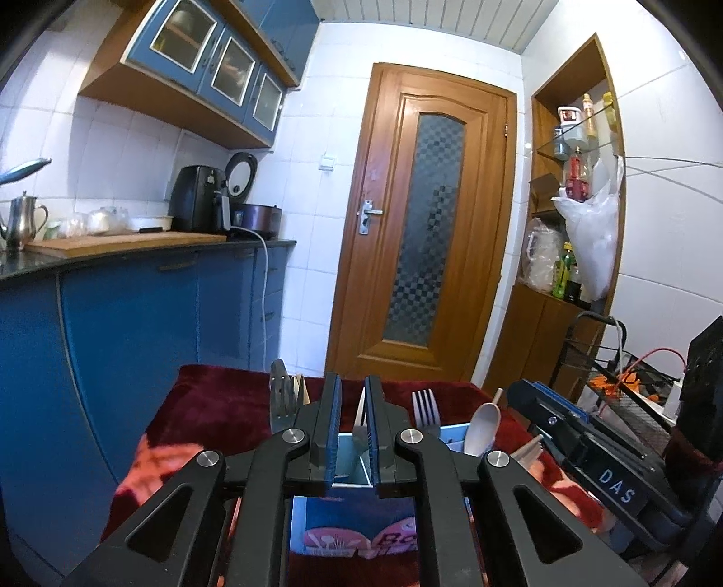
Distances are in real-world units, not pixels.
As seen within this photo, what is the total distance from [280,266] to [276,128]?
0.823 m

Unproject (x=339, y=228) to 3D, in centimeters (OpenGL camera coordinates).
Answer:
(-8.6, 42.9, -144.1)

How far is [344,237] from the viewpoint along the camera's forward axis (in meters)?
1.430

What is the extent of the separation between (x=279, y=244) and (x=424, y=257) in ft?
2.420

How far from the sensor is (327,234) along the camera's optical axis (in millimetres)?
1455

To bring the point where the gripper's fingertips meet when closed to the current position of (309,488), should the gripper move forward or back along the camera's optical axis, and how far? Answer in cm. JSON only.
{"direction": "back", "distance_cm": 6.8}

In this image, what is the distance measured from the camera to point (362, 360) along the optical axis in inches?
61.13

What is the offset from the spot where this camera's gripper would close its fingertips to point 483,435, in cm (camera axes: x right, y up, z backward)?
(12.5, -9.0, -10.3)

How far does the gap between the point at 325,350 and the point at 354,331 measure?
8.83 inches

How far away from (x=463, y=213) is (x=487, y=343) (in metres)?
0.732

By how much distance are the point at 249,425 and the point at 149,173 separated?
1185 mm

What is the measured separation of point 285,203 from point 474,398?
4.472ft

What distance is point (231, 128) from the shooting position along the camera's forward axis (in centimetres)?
100.5

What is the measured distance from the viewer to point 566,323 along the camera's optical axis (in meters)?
0.767

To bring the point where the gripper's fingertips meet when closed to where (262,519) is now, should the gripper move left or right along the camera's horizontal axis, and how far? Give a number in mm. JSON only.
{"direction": "left", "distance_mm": 19}

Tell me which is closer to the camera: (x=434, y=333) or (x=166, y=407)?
(x=166, y=407)

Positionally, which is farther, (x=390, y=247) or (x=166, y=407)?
(x=390, y=247)

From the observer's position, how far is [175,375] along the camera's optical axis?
69.3cm

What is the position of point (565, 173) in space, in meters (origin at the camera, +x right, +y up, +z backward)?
(1.084, 0.700, -1.010)

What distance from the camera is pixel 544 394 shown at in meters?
0.127

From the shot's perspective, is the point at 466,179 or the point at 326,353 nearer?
the point at 466,179

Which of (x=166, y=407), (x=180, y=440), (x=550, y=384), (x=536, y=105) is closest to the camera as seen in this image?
(x=180, y=440)

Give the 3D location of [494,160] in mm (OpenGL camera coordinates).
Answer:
(753, 812, -1228)

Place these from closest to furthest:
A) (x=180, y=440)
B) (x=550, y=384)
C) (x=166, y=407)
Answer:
(x=180, y=440) < (x=166, y=407) < (x=550, y=384)

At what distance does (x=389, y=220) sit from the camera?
1.376m

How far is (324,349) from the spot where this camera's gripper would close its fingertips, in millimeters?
1508

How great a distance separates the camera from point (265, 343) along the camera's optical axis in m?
1.395
